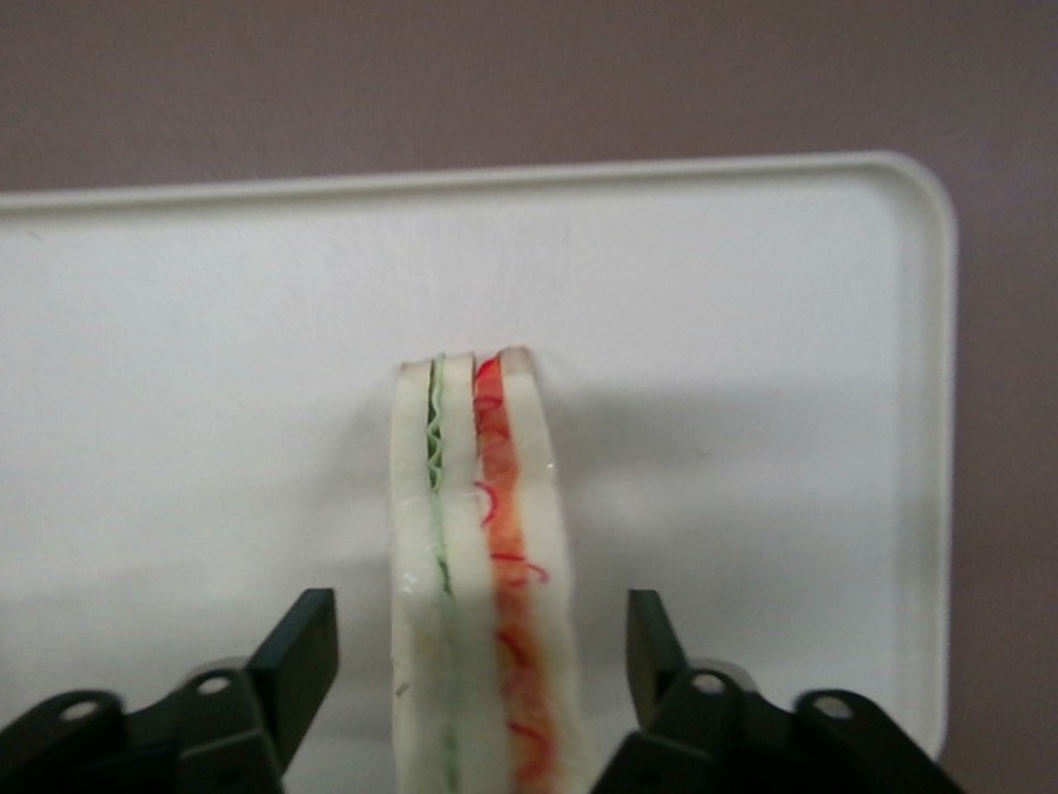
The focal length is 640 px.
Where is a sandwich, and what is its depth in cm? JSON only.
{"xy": [481, 548], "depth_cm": 16.5}
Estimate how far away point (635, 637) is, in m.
0.134
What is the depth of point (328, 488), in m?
0.227
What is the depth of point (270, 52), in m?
0.207
